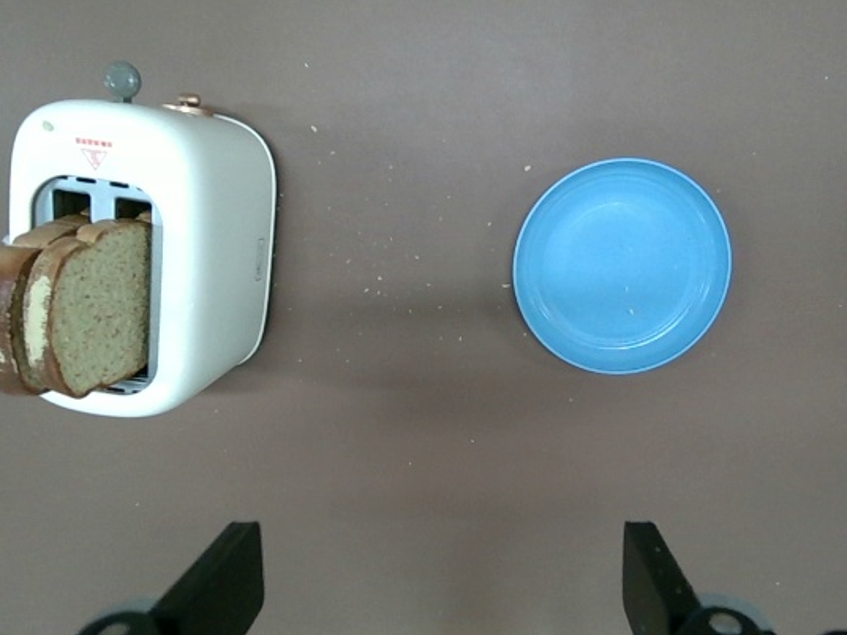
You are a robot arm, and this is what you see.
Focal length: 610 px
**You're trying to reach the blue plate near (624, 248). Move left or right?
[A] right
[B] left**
A

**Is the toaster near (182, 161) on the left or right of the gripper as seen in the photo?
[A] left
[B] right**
A

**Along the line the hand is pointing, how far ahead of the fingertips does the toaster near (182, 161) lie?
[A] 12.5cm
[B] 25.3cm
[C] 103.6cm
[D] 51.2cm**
B

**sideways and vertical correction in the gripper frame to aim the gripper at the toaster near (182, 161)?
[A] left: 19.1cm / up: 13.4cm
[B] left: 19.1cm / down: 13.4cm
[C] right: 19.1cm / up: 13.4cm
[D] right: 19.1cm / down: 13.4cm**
A

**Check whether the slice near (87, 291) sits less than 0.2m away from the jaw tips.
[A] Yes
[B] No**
B

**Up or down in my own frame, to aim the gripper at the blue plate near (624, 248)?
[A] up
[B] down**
A

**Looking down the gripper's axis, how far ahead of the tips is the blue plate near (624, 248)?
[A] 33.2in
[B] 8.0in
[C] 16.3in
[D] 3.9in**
C

